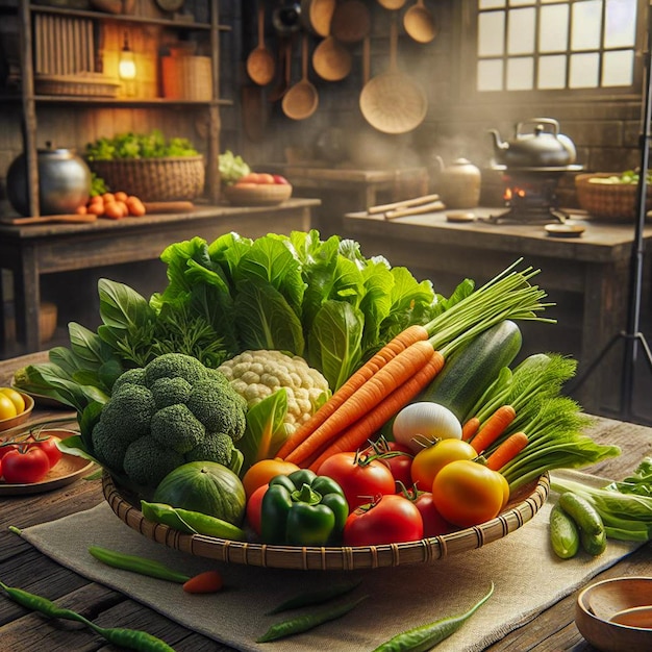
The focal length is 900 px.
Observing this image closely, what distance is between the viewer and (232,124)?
246 inches

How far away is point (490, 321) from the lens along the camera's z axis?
150cm

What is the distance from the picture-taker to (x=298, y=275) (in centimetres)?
156

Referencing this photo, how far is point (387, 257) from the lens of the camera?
4254mm

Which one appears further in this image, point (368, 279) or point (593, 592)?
point (368, 279)

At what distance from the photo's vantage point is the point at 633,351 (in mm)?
3363

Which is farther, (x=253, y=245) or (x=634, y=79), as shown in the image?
(x=634, y=79)

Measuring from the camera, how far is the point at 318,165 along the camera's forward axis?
225 inches

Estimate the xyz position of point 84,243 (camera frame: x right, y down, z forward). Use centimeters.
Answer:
(-114, -39, 427)

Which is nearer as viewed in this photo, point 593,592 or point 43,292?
point 593,592

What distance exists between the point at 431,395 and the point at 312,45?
498cm

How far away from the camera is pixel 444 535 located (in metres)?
1.02

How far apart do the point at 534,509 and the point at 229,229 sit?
4.04 m

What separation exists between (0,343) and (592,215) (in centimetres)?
293

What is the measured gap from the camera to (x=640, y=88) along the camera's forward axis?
4.48 metres

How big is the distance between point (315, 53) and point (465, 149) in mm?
1261

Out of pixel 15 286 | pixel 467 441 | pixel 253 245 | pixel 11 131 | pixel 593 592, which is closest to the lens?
pixel 593 592

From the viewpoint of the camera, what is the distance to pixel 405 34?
5.56 m

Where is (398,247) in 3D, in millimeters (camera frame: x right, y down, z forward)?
(338, -367, 4203)

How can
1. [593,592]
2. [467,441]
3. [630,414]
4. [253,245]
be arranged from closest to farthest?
1. [593,592]
2. [467,441]
3. [253,245]
4. [630,414]

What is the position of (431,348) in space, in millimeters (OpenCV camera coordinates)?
(169, 36, 1441)

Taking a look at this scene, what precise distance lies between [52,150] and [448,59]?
7.94 feet

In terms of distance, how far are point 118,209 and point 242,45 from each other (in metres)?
2.35
